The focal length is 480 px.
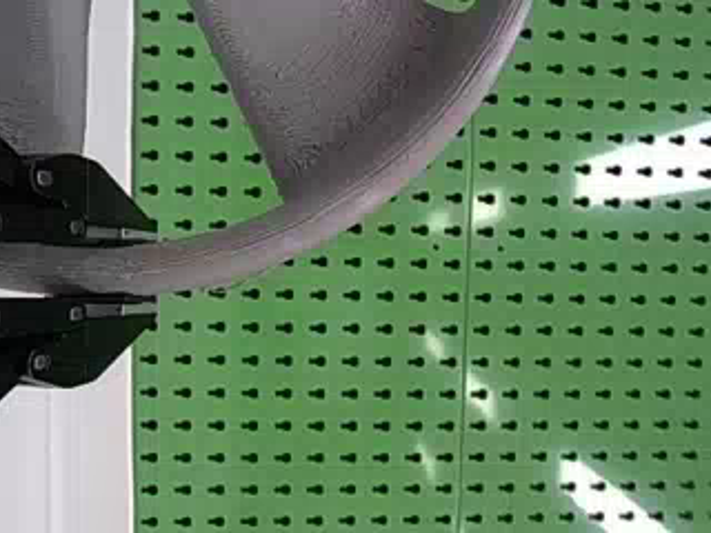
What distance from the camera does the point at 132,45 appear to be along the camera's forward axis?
0.679 m

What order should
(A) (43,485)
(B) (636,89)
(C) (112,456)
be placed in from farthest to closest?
(B) (636,89) → (C) (112,456) → (A) (43,485)

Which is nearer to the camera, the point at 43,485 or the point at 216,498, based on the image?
the point at 43,485

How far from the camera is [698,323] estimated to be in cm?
74.8

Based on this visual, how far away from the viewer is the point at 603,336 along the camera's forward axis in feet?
2.431

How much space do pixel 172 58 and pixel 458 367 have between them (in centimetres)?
62.0

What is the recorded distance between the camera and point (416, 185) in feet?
2.351

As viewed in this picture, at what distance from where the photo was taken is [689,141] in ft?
2.418

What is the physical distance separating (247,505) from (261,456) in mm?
76

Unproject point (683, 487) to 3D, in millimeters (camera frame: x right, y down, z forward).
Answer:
(517, 349, 752)

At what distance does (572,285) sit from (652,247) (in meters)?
0.141

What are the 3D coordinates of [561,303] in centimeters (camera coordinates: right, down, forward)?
(31.4, 5.6, 73.6)

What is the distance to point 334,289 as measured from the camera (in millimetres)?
714

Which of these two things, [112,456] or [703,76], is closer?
[112,456]

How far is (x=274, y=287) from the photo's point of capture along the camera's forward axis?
709 millimetres

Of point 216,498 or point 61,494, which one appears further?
point 216,498

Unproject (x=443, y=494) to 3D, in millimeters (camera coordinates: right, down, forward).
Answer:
(133, 348, 727)

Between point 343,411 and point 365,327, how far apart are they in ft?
0.432

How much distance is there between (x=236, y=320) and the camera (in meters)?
0.706

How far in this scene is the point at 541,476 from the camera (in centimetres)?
73.6

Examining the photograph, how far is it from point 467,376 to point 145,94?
631mm

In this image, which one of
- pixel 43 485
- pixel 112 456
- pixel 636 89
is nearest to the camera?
pixel 43 485

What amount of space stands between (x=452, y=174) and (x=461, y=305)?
0.197m
